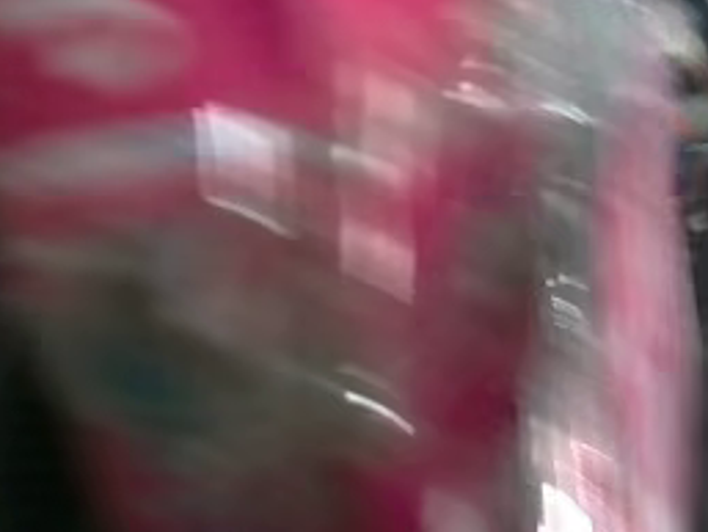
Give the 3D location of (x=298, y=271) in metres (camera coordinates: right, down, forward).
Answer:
(-0.003, 0.000, 0.063)

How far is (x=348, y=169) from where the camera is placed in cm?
6.2

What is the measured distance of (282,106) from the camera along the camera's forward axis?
6.0 centimetres

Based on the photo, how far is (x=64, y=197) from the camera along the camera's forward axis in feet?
0.20

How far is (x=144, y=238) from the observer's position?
0.06m

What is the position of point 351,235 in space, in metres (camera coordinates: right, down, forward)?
(0.000, -0.002, 0.063)

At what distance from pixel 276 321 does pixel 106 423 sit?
0.01 metres

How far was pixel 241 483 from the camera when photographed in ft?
0.23

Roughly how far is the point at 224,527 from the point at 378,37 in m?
0.03

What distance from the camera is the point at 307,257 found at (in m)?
0.06

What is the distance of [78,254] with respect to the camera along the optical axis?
0.06 metres

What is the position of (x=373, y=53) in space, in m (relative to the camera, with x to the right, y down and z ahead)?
(0.001, -0.012, 0.060)

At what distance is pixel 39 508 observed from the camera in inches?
2.76

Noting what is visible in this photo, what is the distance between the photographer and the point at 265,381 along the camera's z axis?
6.6 cm
